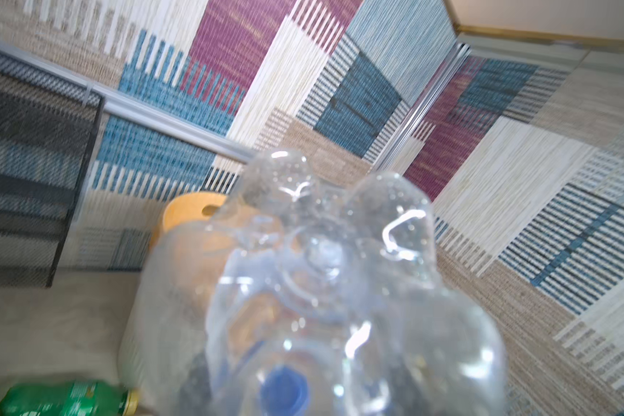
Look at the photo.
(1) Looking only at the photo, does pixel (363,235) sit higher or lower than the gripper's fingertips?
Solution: higher
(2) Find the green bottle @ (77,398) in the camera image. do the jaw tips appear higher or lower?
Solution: higher
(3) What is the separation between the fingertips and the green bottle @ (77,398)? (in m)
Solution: 0.443 m
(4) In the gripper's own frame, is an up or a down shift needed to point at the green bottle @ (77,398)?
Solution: down
